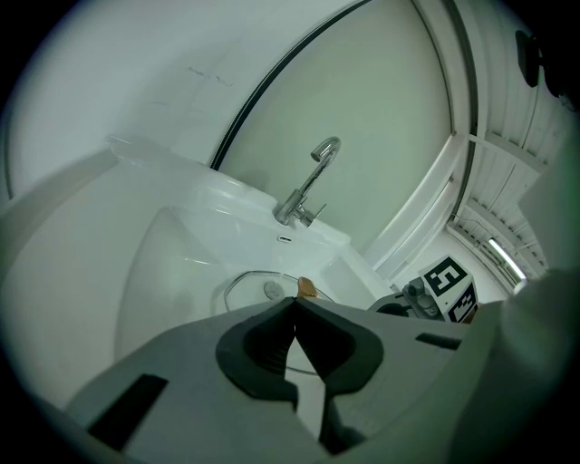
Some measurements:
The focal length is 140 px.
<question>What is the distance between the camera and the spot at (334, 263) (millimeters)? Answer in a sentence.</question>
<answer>The camera is 567 mm from the spot at (334, 263).</answer>
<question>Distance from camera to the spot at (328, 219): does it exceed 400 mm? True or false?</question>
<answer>True</answer>
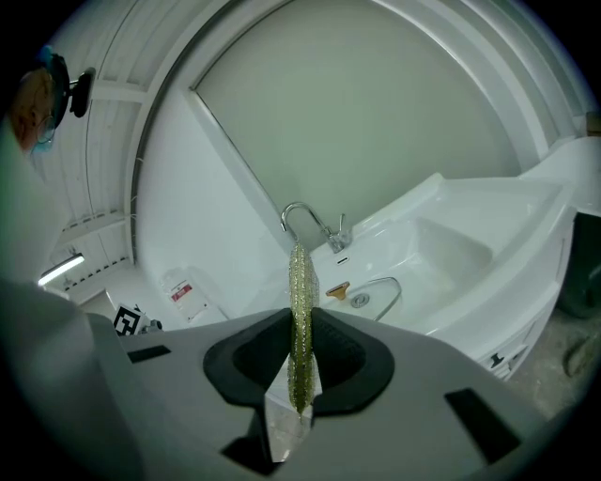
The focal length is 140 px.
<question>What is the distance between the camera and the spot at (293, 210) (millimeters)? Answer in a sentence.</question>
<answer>The camera is 798 mm from the spot at (293, 210).</answer>
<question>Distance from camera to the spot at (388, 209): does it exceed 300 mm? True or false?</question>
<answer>True</answer>
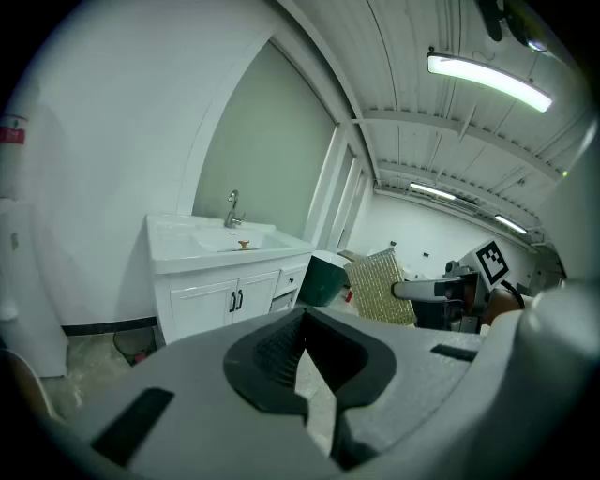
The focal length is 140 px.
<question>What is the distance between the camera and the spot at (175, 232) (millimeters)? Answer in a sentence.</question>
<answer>The camera is 569 mm from the spot at (175, 232).</answer>
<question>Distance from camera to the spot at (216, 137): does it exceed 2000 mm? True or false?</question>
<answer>False</answer>
